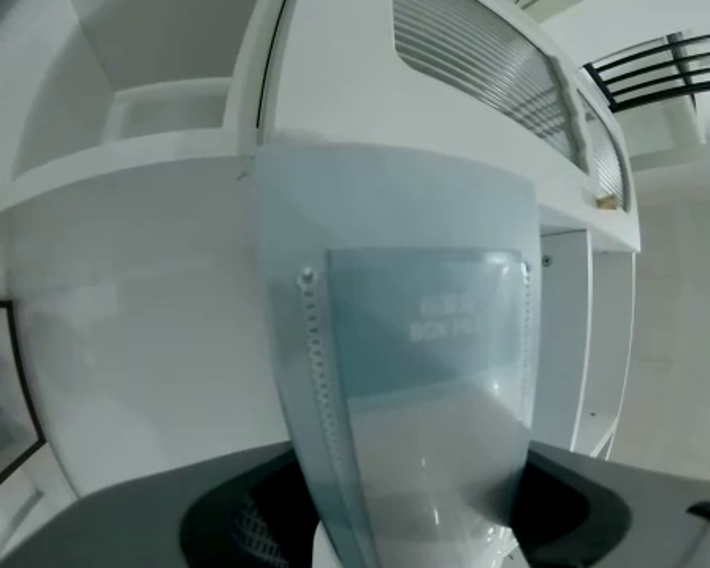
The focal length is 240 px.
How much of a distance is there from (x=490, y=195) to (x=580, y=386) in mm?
296

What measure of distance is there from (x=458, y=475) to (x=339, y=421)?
0.05m

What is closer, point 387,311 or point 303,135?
point 387,311

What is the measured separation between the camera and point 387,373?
0.07 m

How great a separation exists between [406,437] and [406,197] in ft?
0.24

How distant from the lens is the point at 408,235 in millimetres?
68

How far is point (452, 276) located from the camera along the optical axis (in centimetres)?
6.9

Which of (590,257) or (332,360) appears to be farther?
(590,257)

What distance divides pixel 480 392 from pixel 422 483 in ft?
0.13

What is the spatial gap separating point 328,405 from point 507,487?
3.56 inches

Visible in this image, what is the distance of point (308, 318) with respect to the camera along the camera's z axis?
64 mm

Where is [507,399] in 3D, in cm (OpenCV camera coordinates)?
(5.5, 4.2, 6.9)

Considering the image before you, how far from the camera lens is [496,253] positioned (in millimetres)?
71

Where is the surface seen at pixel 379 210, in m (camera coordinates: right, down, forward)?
(0.006, -0.021, 0.067)

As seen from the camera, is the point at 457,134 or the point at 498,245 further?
the point at 457,134

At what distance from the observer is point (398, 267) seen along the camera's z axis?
0.07m

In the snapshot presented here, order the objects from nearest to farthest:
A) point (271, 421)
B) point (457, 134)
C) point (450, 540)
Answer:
1. point (450, 540)
2. point (457, 134)
3. point (271, 421)

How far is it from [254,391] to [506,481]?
0.32 metres

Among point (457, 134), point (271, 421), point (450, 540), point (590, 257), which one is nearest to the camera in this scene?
point (450, 540)

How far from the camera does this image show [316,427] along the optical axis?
0.06m

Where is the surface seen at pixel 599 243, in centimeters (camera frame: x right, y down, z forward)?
(37.7, -8.4, 26.0)

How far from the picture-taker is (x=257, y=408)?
306mm

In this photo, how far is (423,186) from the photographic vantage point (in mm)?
69
